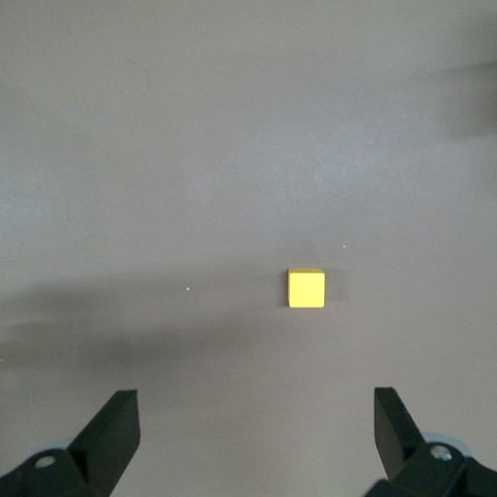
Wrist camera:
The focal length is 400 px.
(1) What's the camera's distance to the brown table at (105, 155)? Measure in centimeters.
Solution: 58.4
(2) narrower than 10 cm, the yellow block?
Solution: yes
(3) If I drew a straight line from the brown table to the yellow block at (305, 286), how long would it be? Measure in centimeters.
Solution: 34.9
